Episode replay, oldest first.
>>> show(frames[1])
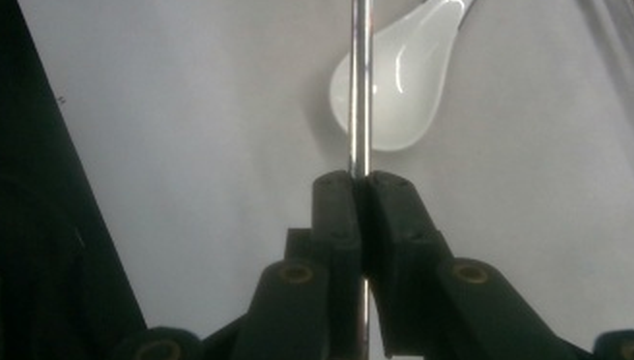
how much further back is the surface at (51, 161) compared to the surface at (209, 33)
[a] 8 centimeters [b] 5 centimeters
b
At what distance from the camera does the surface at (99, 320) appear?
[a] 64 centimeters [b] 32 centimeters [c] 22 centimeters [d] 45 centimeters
c
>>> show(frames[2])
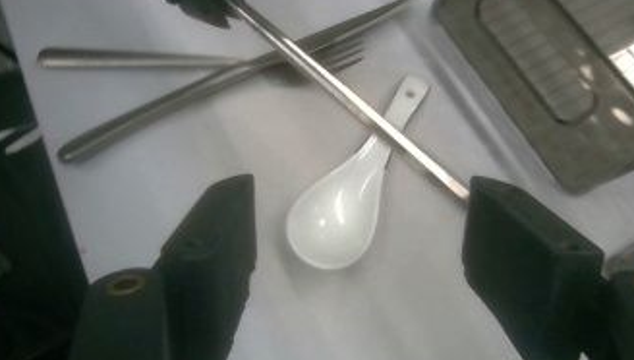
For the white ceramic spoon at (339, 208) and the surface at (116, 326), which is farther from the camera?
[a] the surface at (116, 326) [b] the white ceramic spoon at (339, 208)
b
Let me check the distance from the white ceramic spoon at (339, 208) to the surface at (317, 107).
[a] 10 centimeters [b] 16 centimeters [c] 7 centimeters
c
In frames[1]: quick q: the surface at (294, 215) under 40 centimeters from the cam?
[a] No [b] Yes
b
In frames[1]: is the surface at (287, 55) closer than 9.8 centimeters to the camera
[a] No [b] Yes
a
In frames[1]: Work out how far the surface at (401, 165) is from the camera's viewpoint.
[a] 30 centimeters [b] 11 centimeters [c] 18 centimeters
c
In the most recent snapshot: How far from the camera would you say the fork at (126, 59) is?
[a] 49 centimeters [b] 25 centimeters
b
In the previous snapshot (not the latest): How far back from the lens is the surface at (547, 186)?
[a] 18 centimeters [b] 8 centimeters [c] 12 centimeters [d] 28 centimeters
a
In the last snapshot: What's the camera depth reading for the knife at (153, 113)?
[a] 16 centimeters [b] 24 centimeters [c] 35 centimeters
b
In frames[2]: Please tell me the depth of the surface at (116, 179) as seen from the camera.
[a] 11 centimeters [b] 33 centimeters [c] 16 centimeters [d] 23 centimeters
d
